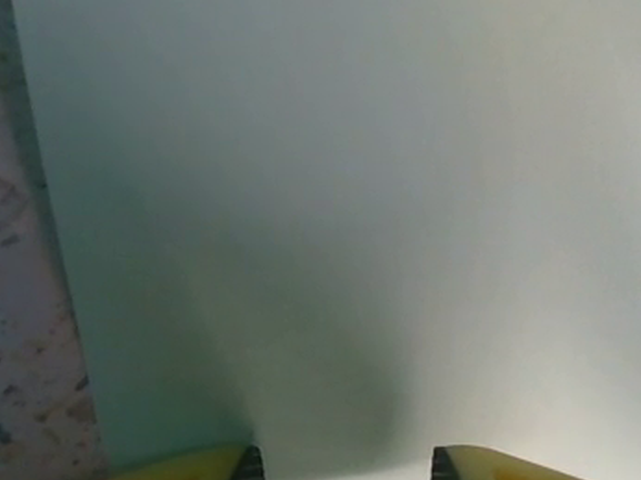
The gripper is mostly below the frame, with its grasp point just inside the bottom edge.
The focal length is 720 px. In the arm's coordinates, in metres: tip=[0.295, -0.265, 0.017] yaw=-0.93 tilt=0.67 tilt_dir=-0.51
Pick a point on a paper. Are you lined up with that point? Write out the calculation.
Paper: pixel (371, 141)
Spot straight below the gripper: (311, 454)
Offset right in the image ≈ 0.010 m
Offset up in the image ≈ 0.041 m
Image right, in the arm's axes = (cos(yaw), sin(yaw)) = (cos(-0.93), sin(-0.93)) = (0.598, -0.802)
Image up, in the arm's axes = (-sin(yaw), cos(yaw)) = (0.802, 0.598)
Move = offset right · image right + offset up · image up = 0.010 · (0.598, -0.802) + 0.041 · (0.802, 0.598) = (0.039, 0.016) m
Goal = tip + move = (0.295, -0.265) + (0.039, 0.016) = (0.334, -0.249) m
Length of the move = √(0.039² + 0.016²) = 0.042 m
Lined up (within 0.02 m)? 0.042 ≥ 0.02, so no
